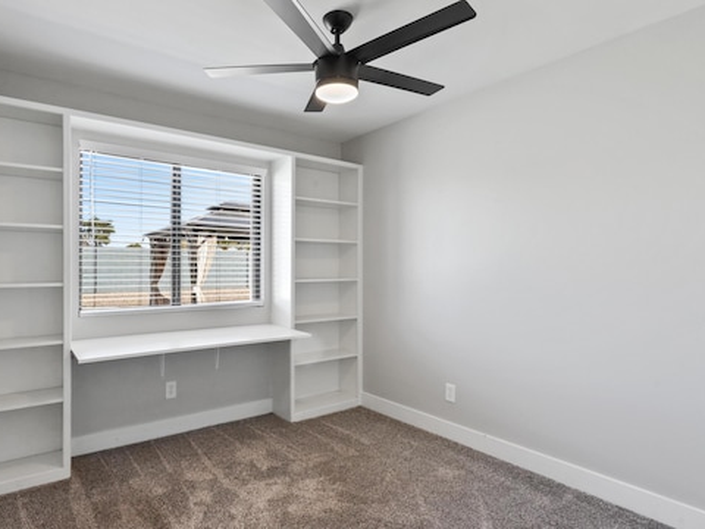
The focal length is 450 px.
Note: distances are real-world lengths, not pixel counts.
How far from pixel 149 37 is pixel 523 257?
2570 mm

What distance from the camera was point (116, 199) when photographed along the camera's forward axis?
3.02 metres

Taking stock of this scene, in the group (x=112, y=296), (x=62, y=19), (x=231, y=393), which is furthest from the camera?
(x=231, y=393)

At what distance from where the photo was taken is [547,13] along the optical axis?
229 cm

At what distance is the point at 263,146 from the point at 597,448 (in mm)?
3040

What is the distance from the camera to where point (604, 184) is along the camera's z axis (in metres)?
2.63

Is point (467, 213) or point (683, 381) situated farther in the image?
point (467, 213)

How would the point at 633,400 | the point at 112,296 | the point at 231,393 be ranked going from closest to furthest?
the point at 633,400, the point at 112,296, the point at 231,393

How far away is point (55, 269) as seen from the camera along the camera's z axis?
2653 millimetres

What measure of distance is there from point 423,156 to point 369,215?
75cm

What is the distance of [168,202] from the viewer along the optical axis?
3.27 meters

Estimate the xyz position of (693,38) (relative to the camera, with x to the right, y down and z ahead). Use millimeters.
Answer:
(1621, -1081, 2320)

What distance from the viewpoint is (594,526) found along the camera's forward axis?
232 cm

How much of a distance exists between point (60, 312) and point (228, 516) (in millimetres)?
1641

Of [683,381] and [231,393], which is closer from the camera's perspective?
[683,381]

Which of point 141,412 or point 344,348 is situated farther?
point 344,348

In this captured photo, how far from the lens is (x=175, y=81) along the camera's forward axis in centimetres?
287

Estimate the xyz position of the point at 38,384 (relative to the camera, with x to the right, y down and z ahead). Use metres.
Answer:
(-1.96, 0.75, 2.61)

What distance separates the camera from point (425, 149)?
3602mm

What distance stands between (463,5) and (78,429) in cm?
324

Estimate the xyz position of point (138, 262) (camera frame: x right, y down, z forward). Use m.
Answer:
(-1.56, -0.02, 3.12)

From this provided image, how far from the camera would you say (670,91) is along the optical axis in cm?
240

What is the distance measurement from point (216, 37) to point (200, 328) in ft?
6.84
